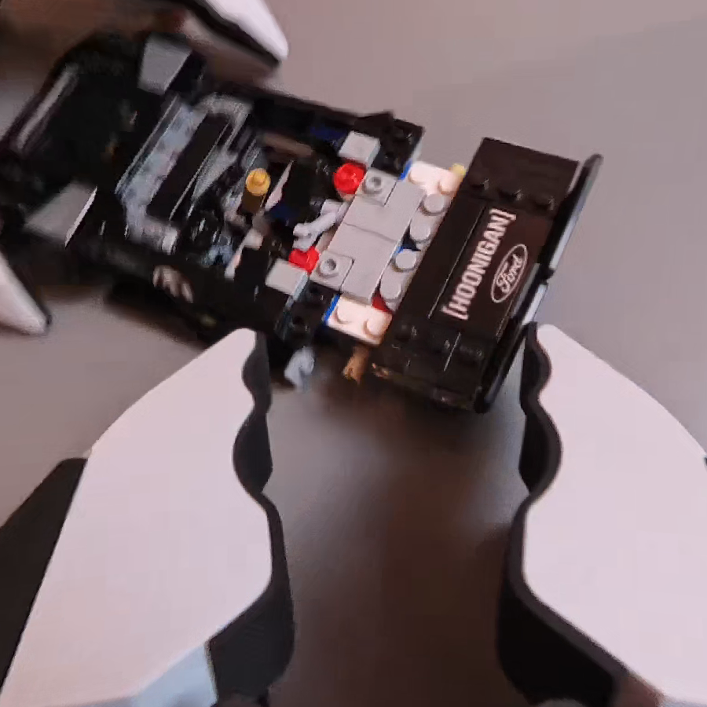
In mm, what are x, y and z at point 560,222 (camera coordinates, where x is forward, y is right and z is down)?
(141, 47, -29)

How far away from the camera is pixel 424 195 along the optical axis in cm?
15.9

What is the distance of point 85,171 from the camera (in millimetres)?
177

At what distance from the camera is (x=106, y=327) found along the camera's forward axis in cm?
19.2

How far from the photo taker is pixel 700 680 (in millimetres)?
60

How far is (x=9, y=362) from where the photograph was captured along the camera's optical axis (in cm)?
19.5

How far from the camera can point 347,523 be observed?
0.155m

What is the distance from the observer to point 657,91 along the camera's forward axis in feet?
0.578

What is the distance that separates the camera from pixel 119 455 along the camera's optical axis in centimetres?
9.4

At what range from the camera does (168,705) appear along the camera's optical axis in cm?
6.4
